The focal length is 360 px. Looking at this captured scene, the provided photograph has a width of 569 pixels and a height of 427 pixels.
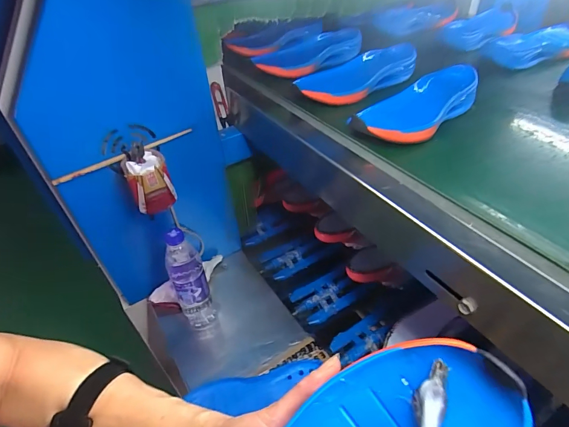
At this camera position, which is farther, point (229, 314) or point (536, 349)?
point (229, 314)

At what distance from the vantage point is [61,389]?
0.30m

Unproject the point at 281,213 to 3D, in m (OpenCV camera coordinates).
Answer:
(-0.009, 0.001, 0.979)

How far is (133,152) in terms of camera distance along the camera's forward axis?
0.57 meters

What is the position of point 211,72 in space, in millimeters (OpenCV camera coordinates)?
(-129, -246, 623)

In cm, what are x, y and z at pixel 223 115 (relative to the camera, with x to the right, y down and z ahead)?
(-11.7, -18.7, 67.7)

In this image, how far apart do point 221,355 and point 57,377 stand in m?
0.48

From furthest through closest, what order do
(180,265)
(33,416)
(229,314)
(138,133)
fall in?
1. (229,314)
2. (180,265)
3. (138,133)
4. (33,416)

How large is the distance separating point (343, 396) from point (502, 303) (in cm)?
54.3

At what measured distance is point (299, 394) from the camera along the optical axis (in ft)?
0.81

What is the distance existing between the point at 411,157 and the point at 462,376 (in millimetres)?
329

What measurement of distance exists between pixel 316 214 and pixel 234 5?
0.50 meters

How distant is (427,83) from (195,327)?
0.61 metres

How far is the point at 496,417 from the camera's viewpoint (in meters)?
0.19

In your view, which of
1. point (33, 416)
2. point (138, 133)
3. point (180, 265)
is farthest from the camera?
point (180, 265)

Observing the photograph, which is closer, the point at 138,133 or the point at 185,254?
the point at 138,133

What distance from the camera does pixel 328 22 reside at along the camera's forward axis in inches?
28.66

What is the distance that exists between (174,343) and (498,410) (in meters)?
0.68

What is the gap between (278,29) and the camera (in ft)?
2.40

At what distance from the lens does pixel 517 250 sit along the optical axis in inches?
13.43

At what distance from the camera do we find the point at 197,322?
711mm

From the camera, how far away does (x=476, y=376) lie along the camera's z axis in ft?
0.66

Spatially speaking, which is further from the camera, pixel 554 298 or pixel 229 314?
pixel 229 314
